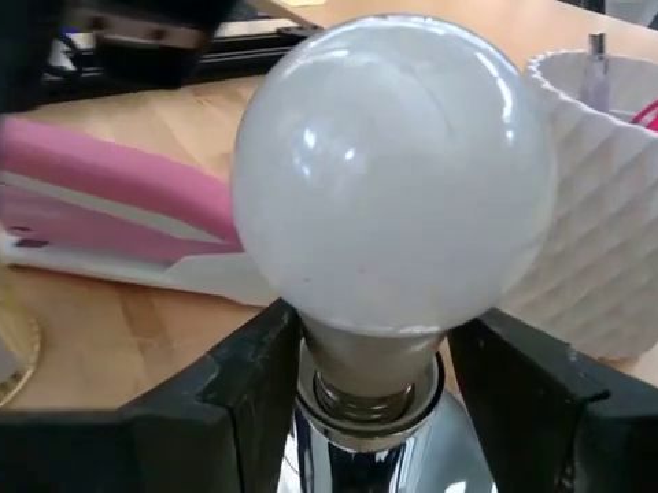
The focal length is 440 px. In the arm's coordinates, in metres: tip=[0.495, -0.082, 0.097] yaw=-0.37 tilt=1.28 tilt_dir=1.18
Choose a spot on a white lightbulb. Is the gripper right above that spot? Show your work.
White lightbulb: pixel (396, 180)
Spot straight below the gripper: (346, 491)
Error right in the picture: about -0.007 m (as if seen from straight overhead; perspective puts the point's pixel right of the landing spot)
Error up in the picture: about -0.026 m (as if seen from straight overhead; perspective puts the point's pixel above the landing spot)
Picture right, in the arm's axes = (cos(yaw), sin(yaw)) = (cos(-0.37), sin(-0.37)) = (0.932, -0.362)
Picture up, in the arm's axes = (-sin(yaw), cos(yaw)) = (0.362, 0.932)
Move = error right * picture right + error up * picture up = -0.007 * (0.932, -0.362) + (-0.026) * (0.362, 0.932) = (-0.016, -0.022) m
Goal = tip + move = (0.495, -0.082) + (-0.016, -0.022) = (0.479, -0.104) m
Length of the move = sqrt((-0.016)^2 + (-0.022)^2) = 0.027 m
Lined up (within 0.02 m)? 0.027 >= 0.02, so no
